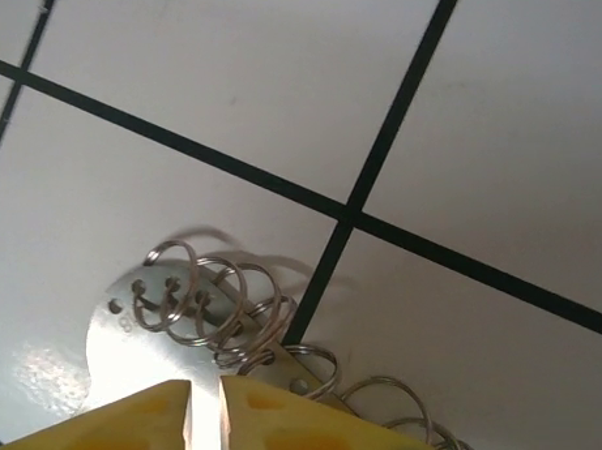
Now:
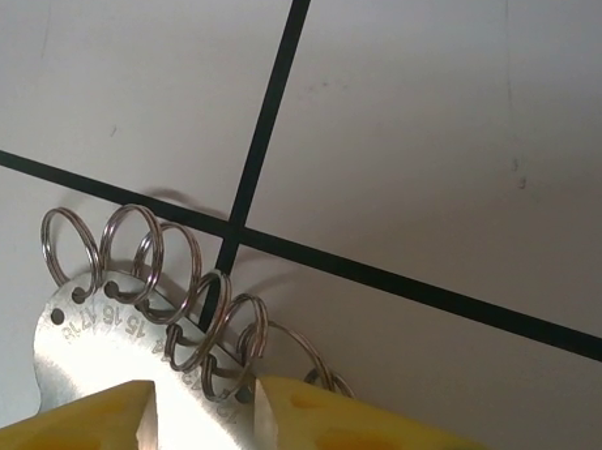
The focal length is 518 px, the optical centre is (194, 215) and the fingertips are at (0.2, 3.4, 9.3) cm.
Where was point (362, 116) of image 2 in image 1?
[496, 123]
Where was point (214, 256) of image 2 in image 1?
[326, 237]
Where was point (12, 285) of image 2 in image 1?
[101, 242]
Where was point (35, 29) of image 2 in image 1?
out of view
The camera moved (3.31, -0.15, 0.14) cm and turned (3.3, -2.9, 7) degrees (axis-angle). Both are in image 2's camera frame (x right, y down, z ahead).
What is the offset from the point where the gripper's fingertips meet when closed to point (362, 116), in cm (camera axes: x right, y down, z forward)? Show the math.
Match in image 1: (496, 123)
Lens distortion: small
Without the rotation = (496, 123) rotated by (-3.3, 2.9, -7) degrees = (517, 113)
Disparity in x = 517 - 362 = 155 px
Pixels from centre = 517 - 194 = 323 px
Depth = (focal length · move right - pixels from centre · move ahead) / disparity = (518 · 3.31 - 323 · 0.14) / 155 = (1714.58 - 45.22) / 155 = 1669.36 / 155 = 10.8 cm
Right of the camera = (x - centre x) · depth / focal length = (362 - 194) · 10.8 / 518 = 3.5 cm
Down from the camera = (y - centre y) · depth / focal length = (116 - 215) · 10.8 / 518 = -2.1 cm
From the fingertips = (right, down, depth) - fingertips = (3.5, -2.1, 10.8) - (0.2, 3.4, 9.3) = (3.3, -5.5, 1.5) cm
Between the fingers? no
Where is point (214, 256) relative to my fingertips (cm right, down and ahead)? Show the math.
Match in image 1: (326, 237)
Lens distortion: small
Without the rotation = (326, 237) rotated by (-3.3, 2.9, -7) degrees = (358, 249)
Disparity in x = 358 - 214 = 144 px
Pixels from centre = 358 - 194 = 164 px
Depth = (focal length · move right - pixels from centre · move ahead) / disparity = (518 · 3.31 - 164 · 0.14) / 144 = (1714.58 - 22.96) / 144 = 1691.62 / 144 = 11.7 cm
Right of the camera = (x - centre x) · depth / focal length = (214 - 194) · 11.7 / 518 = 0.5 cm
Down from the camera = (y - centre y) · depth / focal length = (256 - 215) · 11.7 / 518 = 0.9 cm
From the fingertips = (right, down, depth) - fingertips = (0.5, 0.9, 11.7) - (0.2, 3.4, 9.3) = (0.3, -2.5, 2.4) cm
Between the fingers? no
